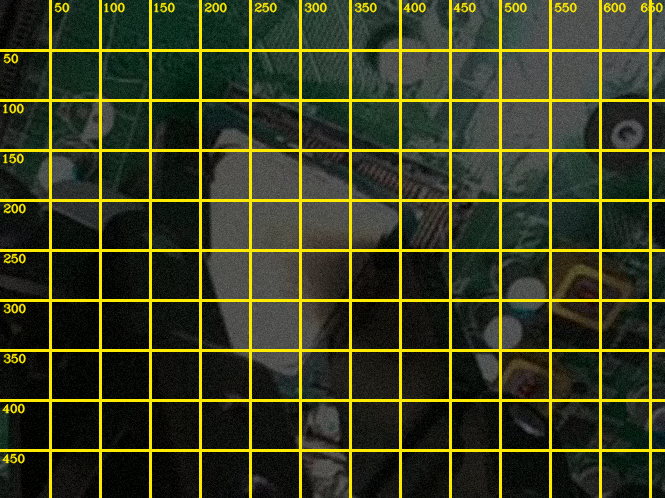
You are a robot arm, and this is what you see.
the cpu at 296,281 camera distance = 16 cm
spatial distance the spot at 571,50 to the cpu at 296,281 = 5 cm
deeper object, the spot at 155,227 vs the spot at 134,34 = the spot at 134,34
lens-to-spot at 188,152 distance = 14 cm
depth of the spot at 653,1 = 16 cm
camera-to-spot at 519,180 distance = 17 cm
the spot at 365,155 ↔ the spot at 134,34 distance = 4 cm
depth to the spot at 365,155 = 16 cm
